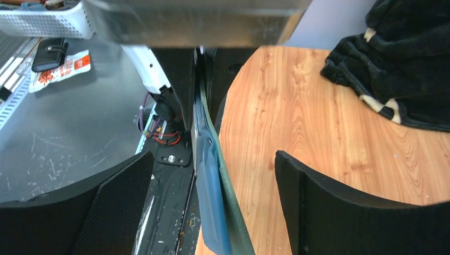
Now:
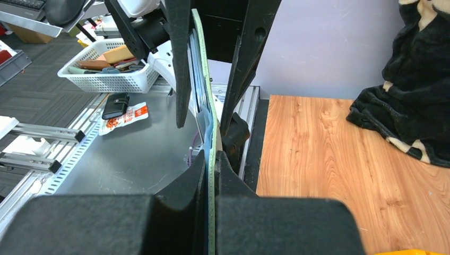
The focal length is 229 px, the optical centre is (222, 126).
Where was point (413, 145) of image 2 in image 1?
[387, 104]
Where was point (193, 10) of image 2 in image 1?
moved
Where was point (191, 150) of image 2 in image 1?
[142, 109]
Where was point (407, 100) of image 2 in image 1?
[389, 52]
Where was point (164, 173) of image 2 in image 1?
[110, 138]
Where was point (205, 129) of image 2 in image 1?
moved
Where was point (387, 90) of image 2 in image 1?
[368, 40]
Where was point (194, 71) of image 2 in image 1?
moved
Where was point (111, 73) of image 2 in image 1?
[34, 10]
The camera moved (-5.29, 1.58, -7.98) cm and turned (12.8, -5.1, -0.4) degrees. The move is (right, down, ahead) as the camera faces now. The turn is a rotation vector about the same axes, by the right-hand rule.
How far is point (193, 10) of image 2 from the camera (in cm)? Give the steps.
Same point in image 1: it moved, so can't triangulate
Estimated depth: about 15.4 cm
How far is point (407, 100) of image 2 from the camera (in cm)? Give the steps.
Same point in image 1: (389, 52)
Lens distortion: small
With the camera's turn undone = (389, 52) rotated by (-12.8, 5.1, 0.4) degrees = (414, 104)
Disparity in x = 414 - 407 = 7 px, too small to triangulate
Estimated depth: about 49.3 cm
